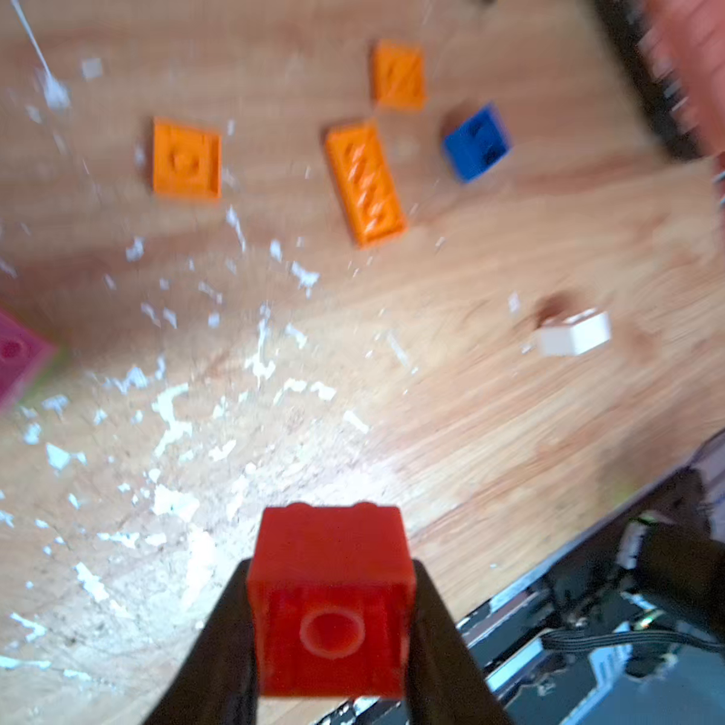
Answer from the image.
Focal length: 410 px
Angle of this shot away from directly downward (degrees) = 27
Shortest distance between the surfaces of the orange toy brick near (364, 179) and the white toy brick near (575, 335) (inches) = 5.2
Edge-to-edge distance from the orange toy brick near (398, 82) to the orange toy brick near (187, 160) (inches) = 4.1
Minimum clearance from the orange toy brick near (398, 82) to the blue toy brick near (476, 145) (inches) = 1.0
